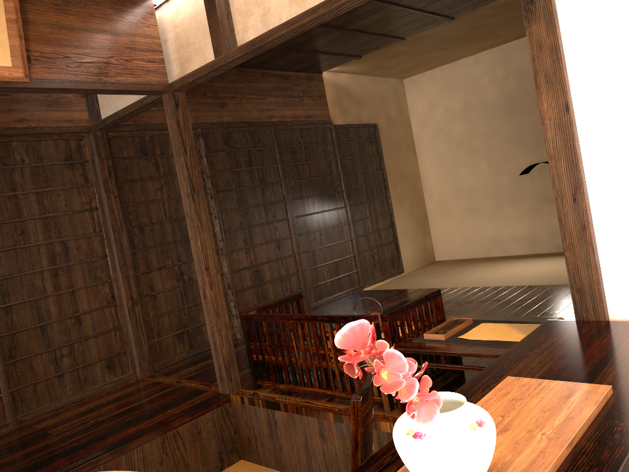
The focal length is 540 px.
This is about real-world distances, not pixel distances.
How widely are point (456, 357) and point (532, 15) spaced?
1942 mm

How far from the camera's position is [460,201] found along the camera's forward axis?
294 inches

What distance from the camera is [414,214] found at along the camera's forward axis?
24.9ft

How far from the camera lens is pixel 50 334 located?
397 centimetres

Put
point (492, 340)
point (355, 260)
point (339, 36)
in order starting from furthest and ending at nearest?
point (355, 260) > point (339, 36) > point (492, 340)

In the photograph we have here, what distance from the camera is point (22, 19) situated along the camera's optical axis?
2.89 meters

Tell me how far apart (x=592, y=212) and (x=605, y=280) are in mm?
245

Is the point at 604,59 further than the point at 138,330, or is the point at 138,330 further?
the point at 138,330

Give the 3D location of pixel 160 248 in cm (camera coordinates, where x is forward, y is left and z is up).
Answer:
(468, 133, -24)

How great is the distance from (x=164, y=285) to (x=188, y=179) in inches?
58.9

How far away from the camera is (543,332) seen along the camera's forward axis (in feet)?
6.31

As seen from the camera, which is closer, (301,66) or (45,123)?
(45,123)

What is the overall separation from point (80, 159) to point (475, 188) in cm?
500

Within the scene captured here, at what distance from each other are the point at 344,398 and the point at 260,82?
12.0 feet

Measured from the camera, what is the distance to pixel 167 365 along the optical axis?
460 centimetres

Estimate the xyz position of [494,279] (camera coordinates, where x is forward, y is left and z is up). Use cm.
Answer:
(588, -195, -64)

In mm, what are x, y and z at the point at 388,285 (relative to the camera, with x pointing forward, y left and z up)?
(6727, -914, -806)

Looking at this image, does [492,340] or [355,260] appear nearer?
[492,340]

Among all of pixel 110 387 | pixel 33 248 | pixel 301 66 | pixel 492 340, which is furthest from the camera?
pixel 301 66

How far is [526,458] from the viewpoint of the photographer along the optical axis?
1083mm

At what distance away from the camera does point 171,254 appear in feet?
15.6

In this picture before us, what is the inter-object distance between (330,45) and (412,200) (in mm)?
2966

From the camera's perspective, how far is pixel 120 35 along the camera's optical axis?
329 cm
